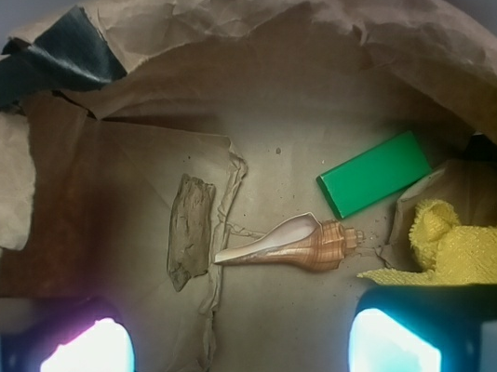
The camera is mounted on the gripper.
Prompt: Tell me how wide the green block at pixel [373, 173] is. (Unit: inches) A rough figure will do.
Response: Just about 1 in.

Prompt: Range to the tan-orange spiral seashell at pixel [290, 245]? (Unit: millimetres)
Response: The camera is 172 mm from the tan-orange spiral seashell at pixel [290, 245].

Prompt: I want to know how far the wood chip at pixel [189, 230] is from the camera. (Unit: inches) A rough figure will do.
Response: Close to 7 in.

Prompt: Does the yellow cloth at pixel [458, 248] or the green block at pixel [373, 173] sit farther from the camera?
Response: Probably the green block.

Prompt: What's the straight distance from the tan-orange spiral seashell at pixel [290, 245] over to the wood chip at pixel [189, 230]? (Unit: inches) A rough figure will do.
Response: About 2 in.

